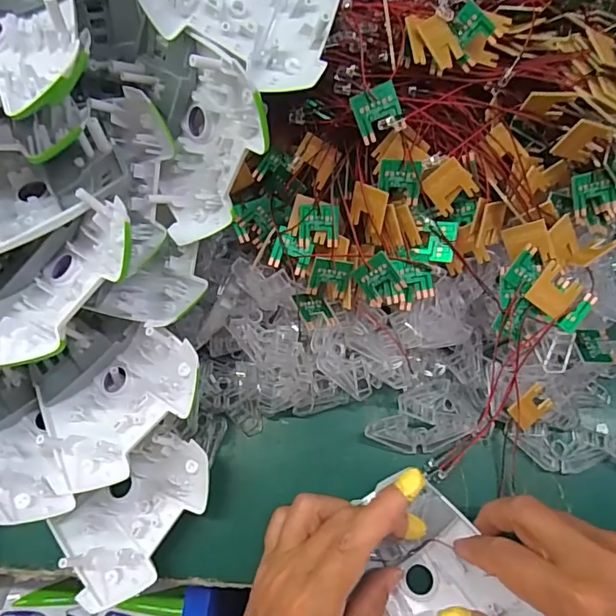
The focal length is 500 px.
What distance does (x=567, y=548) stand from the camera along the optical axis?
0.234 m

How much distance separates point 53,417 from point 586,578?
0.954 feet

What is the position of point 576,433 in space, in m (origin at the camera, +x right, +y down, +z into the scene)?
(0.174, 0.082, 0.325)

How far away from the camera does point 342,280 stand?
0.308 metres

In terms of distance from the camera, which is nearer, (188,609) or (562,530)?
(562,530)

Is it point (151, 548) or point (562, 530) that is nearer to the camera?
point (562, 530)

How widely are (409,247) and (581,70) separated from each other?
0.447ft

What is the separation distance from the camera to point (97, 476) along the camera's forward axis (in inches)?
10.93

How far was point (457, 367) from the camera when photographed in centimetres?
33.5

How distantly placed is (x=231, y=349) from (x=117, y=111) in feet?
0.519

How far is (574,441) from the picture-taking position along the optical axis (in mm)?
324

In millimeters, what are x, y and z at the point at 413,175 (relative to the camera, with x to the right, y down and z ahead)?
(60, -75, 284)

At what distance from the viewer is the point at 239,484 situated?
33.0 cm

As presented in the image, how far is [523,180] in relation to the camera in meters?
0.295

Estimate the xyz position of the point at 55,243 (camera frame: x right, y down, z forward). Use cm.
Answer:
(-14.6, -3.7, 28.8)

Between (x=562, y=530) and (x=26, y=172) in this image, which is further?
(x=26, y=172)

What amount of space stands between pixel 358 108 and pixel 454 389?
18.5cm

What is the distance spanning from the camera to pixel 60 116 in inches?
10.78

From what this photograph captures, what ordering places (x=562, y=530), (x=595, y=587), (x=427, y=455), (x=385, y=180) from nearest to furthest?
1. (x=595, y=587)
2. (x=562, y=530)
3. (x=385, y=180)
4. (x=427, y=455)

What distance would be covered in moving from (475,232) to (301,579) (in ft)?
0.680

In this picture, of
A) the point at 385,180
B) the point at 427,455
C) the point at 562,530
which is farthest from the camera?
the point at 427,455

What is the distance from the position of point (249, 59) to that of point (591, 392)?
0.963 feet

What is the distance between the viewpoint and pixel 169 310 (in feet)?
0.960
